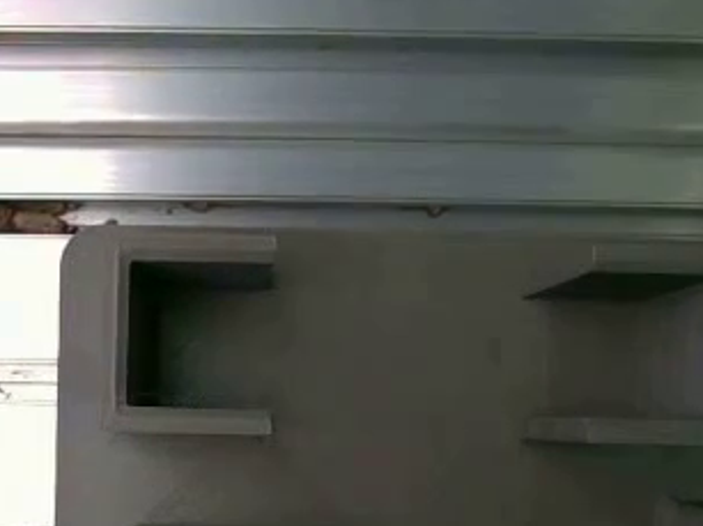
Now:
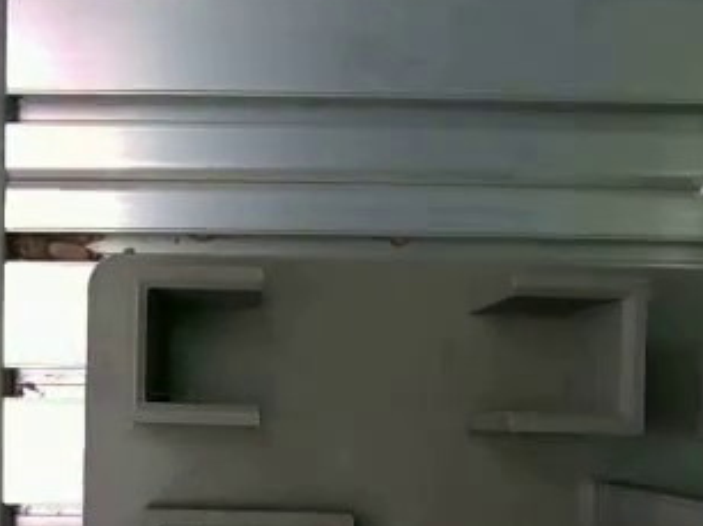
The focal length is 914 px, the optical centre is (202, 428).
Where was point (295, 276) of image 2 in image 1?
[311, 252]
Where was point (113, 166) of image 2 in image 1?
[91, 119]
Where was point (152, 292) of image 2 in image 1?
[136, 269]
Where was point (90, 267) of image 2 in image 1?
[64, 241]
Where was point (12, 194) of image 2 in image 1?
out of view
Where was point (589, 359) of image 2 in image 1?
[675, 352]
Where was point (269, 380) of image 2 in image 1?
[280, 377]
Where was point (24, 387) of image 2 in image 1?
out of view
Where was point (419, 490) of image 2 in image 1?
[461, 511]
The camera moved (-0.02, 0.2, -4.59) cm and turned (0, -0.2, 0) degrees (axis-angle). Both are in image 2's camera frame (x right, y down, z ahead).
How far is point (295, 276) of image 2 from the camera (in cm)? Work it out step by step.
Match in image 1: (311, 252)
Lens distortion: small
Without the rotation = (311, 252) rotated by (0, 0.2, 0) degrees = (314, 252)
Parallax in y = 252 - 276 = -24 px
Pixels from centre = 252 - 428 = -176 px
Depth = (focal length × move down - pixels from centre × move ahead) / parallax = (914 × 0.2 - (-176) × (-4.59)) / (-24) = (182.8 - 807.84) / (-24) = -625.04 / (-24) = 26.0 cm
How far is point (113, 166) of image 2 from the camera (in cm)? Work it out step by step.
Match in image 1: (91, 119)
Lens distortion: small
Without the rotation = (91, 119) rotated by (0, 0.2, 0) degrees = (94, 119)
Parallax in y = 119 - 166 = -47 px
Pixels from centre = 119 - 428 = -309 px
Depth = (focal length × move down - pixels from centre × move ahead) / parallax = (914 × 0.2 - (-309) × (-4.59)) / (-47) = (182.8 - 1418.31) / (-47) = -1235.51 / (-47) = 26.3 cm
